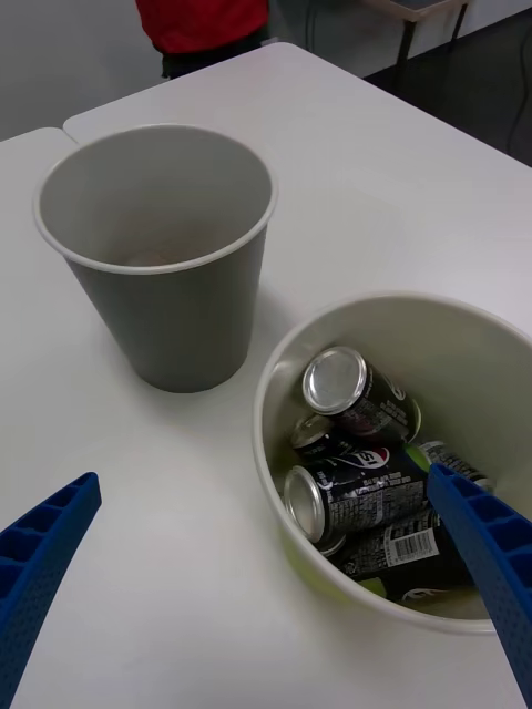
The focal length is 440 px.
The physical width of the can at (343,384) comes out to 50 millimeters.
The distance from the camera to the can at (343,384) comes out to 311 millimeters.
